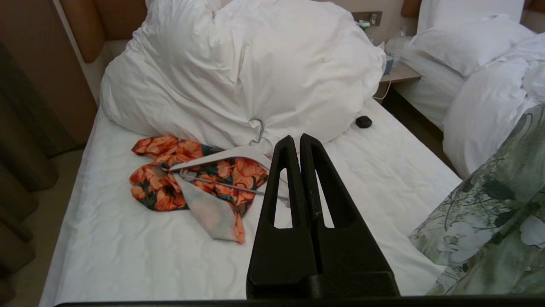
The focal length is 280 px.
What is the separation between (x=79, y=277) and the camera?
2.059ft

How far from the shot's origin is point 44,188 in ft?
4.997

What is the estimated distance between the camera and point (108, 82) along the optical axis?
0.986 m

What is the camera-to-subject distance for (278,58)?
837mm

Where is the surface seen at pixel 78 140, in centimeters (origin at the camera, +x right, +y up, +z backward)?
(-122.0, 10.1, -173.5)

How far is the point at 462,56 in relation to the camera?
1368 millimetres

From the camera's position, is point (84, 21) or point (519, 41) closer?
point (84, 21)

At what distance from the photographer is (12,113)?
4.495 ft

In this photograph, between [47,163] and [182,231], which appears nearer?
[182,231]

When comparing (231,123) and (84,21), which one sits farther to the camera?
(84,21)

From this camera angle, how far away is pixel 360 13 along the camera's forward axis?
170.7cm

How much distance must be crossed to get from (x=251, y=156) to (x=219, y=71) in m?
0.266

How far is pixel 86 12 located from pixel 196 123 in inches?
26.58

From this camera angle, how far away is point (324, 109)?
2.917ft

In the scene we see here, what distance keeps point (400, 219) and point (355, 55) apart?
60.0cm

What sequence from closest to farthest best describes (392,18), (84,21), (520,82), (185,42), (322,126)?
(185,42), (322,126), (84,21), (520,82), (392,18)

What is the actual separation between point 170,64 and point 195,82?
10.5cm

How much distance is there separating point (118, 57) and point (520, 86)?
1615 millimetres

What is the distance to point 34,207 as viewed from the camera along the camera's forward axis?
1413mm

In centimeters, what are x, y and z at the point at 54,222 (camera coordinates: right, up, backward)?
(-110.9, -33.4, -140.2)

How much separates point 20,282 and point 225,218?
1.110m

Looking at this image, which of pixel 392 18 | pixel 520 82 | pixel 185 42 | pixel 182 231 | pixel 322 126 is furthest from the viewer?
pixel 392 18

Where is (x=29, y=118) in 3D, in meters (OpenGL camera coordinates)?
(-1.335, 0.213, -1.514)
